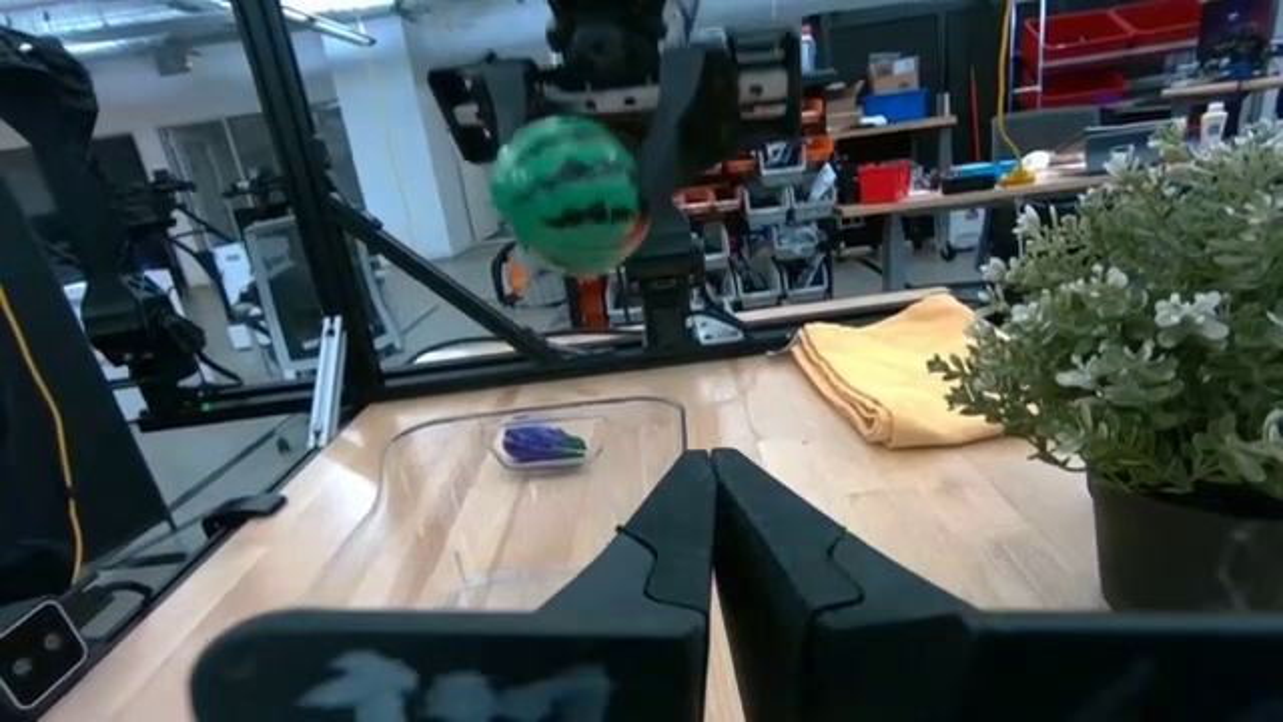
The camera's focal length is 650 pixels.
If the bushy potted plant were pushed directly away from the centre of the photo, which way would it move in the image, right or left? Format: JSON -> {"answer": "right"}
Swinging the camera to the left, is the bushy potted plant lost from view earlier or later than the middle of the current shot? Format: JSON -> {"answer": "earlier"}
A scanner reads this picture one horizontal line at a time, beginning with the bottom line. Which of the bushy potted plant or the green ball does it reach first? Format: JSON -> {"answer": "the bushy potted plant"}
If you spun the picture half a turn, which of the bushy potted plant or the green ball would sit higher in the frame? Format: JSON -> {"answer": "the bushy potted plant"}
